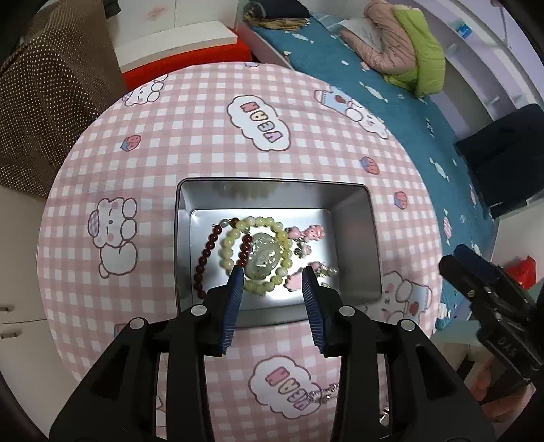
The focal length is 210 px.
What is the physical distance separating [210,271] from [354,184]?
0.456ft

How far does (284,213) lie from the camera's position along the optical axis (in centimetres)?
20.4

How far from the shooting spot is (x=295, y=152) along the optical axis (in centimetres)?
22.9

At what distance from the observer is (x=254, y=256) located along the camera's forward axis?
0.600 ft

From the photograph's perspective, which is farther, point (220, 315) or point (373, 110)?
point (373, 110)

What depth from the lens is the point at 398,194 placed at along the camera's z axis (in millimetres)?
254

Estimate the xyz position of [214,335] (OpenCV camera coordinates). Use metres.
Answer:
(-0.021, 0.043, 0.067)

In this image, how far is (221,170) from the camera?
20.2 centimetres

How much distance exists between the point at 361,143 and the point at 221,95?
0.200 m

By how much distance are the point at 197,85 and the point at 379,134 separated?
0.918ft

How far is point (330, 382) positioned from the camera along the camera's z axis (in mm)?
167

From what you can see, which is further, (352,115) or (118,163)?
(352,115)

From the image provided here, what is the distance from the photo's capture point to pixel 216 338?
6.5 cm

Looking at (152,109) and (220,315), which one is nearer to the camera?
(220,315)

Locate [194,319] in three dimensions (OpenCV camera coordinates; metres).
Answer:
(-0.030, 0.039, 0.070)

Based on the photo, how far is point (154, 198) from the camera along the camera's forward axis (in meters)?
0.178

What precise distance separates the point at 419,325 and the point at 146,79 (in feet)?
3.980

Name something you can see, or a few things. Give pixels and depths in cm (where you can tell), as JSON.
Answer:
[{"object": "bracelets", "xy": [253, 253]}, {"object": "tin", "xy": [354, 217], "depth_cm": 17.6}]
